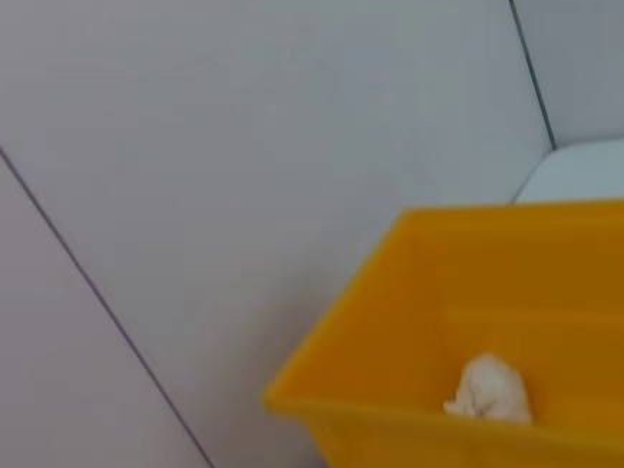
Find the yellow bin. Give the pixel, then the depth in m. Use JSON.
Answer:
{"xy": [555, 438], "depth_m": 0.284}

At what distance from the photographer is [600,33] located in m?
0.636

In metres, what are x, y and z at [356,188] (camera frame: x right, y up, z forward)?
(0.027, 0.027, 0.530)

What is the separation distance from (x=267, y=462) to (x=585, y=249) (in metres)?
0.208

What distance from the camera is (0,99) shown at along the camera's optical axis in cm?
36.5

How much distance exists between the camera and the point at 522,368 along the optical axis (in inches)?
18.00

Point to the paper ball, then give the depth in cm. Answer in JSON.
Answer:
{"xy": [489, 389], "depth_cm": 44.5}

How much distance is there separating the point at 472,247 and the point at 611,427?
11.5cm

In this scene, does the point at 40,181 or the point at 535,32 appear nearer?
the point at 40,181

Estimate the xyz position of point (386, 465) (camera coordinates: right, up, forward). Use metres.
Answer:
(0.031, -0.097, 0.361)

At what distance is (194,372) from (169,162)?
10.4 cm

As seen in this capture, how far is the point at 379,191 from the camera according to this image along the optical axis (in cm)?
54.7

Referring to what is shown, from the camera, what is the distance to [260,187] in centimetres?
47.1

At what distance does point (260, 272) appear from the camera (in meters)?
0.472

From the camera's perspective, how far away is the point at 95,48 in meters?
0.396

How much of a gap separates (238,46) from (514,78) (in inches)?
11.10

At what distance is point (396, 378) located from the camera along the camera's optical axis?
43.5cm

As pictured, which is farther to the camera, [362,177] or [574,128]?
[574,128]

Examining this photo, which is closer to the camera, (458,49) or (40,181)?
(40,181)
